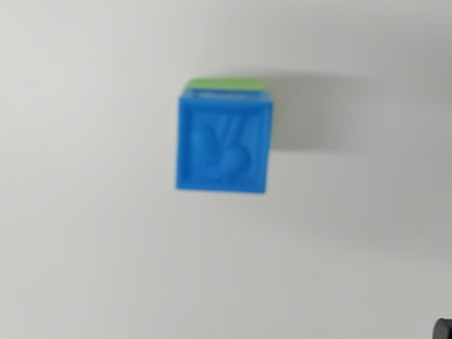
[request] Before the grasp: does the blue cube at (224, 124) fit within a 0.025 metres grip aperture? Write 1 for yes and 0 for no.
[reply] 0
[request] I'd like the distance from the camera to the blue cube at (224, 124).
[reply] approximately 31.3 centimetres
